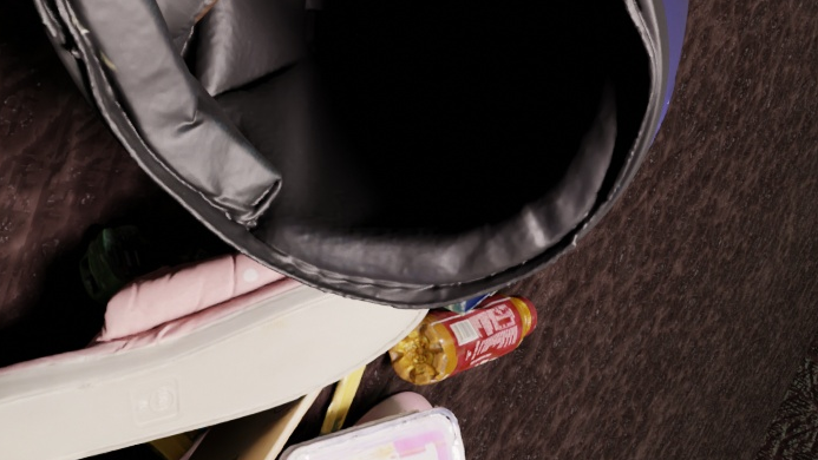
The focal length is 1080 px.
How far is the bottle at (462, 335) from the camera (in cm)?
93.1
